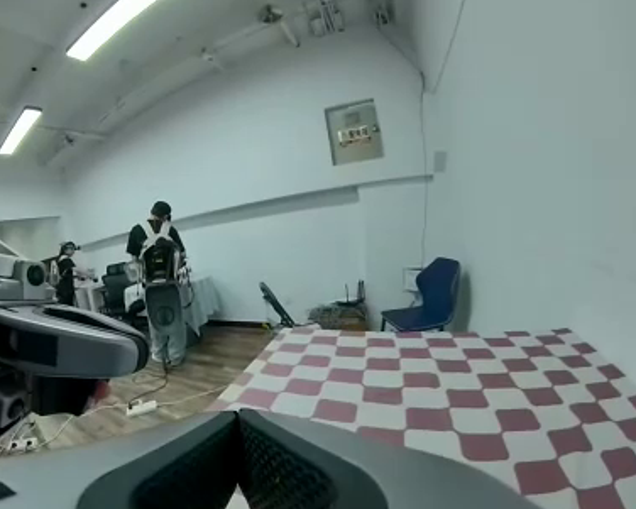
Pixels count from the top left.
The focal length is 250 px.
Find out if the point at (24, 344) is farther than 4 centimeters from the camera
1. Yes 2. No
1.

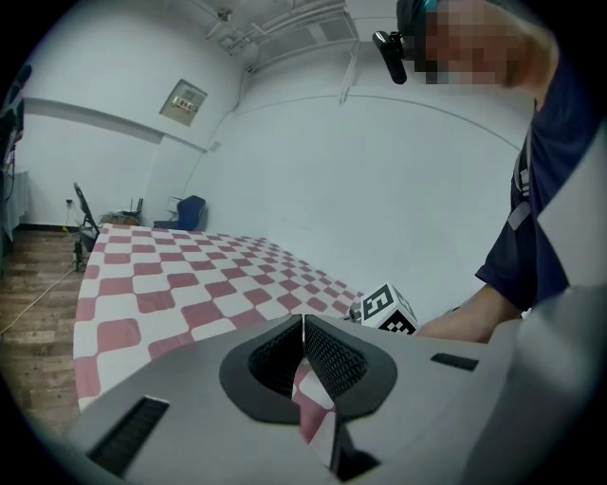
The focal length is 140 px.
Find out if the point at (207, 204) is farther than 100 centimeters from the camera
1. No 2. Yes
2.

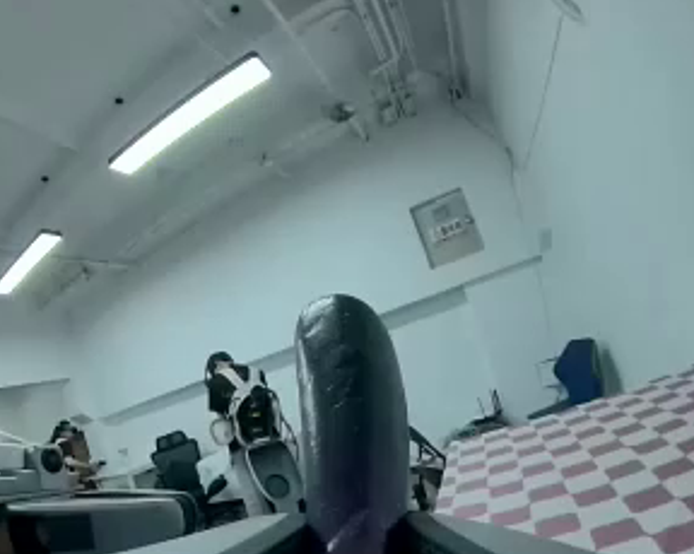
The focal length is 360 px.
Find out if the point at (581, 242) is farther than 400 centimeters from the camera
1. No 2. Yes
1.

